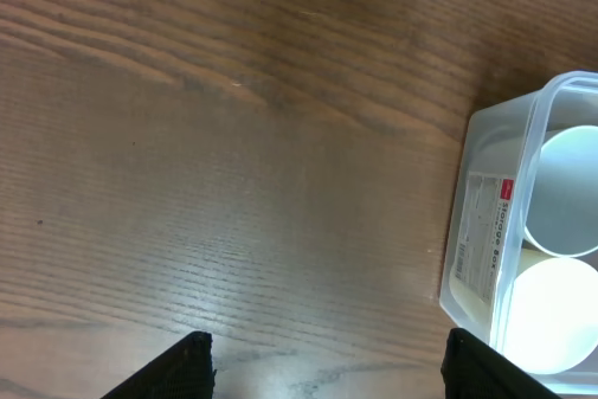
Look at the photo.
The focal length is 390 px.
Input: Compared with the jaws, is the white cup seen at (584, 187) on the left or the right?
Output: right
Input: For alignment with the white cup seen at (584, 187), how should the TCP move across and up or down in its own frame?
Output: right by 17.1 cm, then down by 2.1 cm
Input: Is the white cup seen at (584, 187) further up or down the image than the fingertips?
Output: up
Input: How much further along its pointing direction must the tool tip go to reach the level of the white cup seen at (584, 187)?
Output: 15.9 cm
